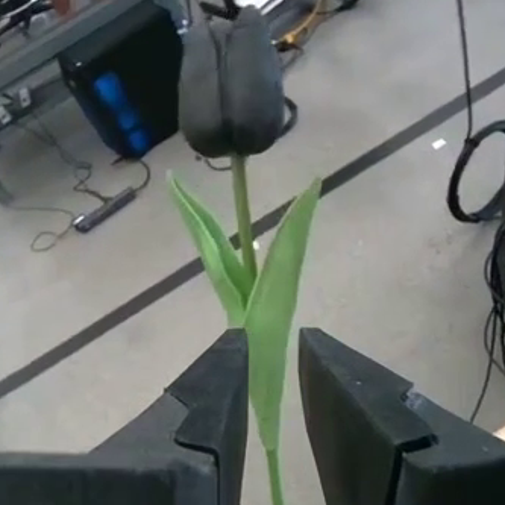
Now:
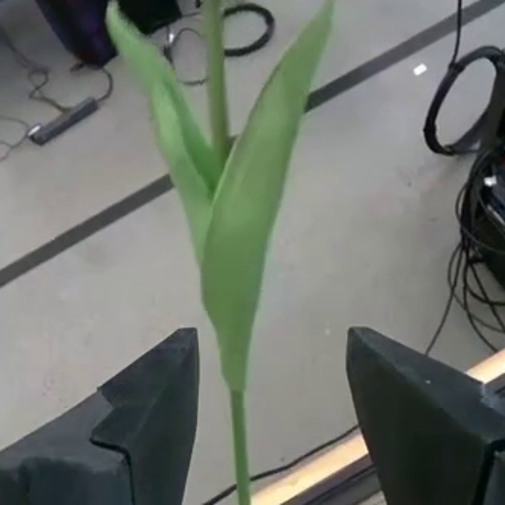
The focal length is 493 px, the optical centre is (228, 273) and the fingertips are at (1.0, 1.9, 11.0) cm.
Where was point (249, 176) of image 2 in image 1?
[272, 289]
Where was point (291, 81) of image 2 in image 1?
[296, 227]
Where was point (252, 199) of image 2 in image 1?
[275, 306]
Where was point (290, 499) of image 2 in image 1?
out of view
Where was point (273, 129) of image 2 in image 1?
[286, 258]
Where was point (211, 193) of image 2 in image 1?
[245, 302]
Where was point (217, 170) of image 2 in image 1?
[249, 284]
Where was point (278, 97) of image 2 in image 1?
[287, 237]
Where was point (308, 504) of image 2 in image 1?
out of view
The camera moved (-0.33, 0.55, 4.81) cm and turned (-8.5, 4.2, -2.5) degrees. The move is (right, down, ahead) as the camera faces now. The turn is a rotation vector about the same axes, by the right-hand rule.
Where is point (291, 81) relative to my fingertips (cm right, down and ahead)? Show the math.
Match in image 1: (296, 227)
Lens distortion: small
With the camera's turn undone = (296, 227) rotated by (8.5, -4.2, 2.5) degrees = (264, 155)
Disparity in y = 155 - 81 = 74 px
Pixels from centre = 155 - 273 = -118 px
Depth = (focal length · move down - pixels from centre · move ahead) / disparity = (493 · 0.55 - (-118) · 4.81) / 74 = (271.15 - (-567.58)) / 74 = 838.73 / 74 = 11.3 cm
Right of the camera = (x - centre x) · depth / focal length = (291 - 228) · 11.3 / 493 = 1.4 cm
Down from the camera = (y - centre y) · depth / focal length = (81 - 273) · 11.3 / 493 = -4.4 cm
Offset = (right, down, depth) - fingertips = (1.4, -4.4, 11.3) - (1.0, 1.9, 11.0) = (0.4, -6.3, 0.3) cm
Would the fingertips close on that exact spot? no
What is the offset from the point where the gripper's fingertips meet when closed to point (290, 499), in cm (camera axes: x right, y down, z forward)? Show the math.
Match in image 1: out of view, so can't triangulate
Depth ≈ 29.0 cm
Right of the camera = (x - centre x) · depth / focal length = (290 - 228) · 29.0 / 493 = 3.6 cm
Down from the camera = (y - centre y) · depth / focal length = (499 - 273) · 29.0 / 493 = 13.3 cm
Offset = (right, down, depth) - fingertips = (3.6, 13.3, 29.0) - (1.0, 1.9, 11.0) = (2.6, 11.4, 18.0) cm
Would the fingertips close on that exact spot? no
